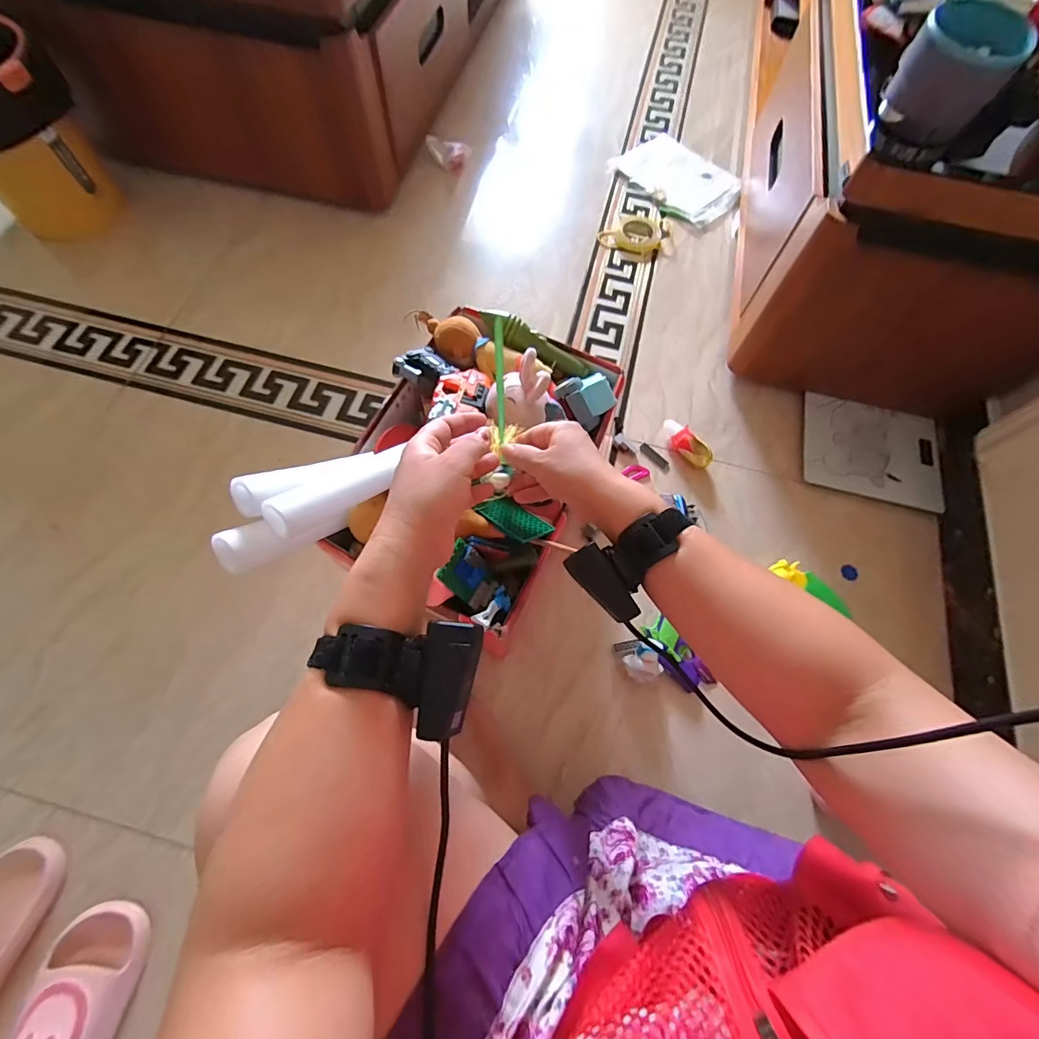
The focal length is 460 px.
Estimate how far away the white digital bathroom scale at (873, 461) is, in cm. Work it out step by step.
Edges: (802, 436), (940, 468)
Actual span ≈ 27.4 cm
Span in the image = √((940 − 802)² + (468 − 436)²) = 142 px
Depth = focal length × actual span / span in the image = 460 × 27.4 / 142 = 88.8 cm
